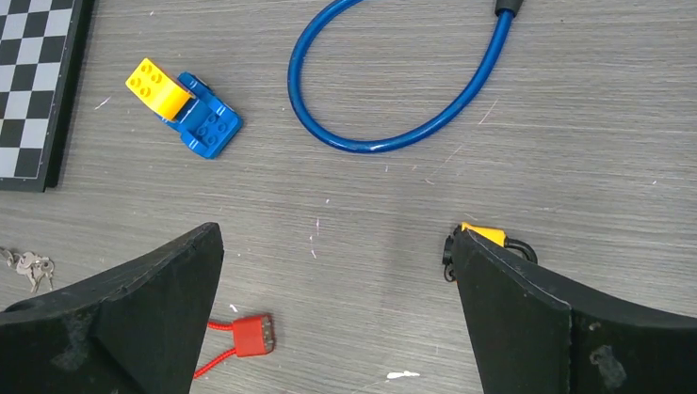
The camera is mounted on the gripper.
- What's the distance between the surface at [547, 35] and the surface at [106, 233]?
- ~490mm.
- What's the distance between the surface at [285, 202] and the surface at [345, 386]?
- ~174mm.
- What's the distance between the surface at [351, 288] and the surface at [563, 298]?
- ~294mm.
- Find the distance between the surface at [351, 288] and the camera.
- ~368mm.
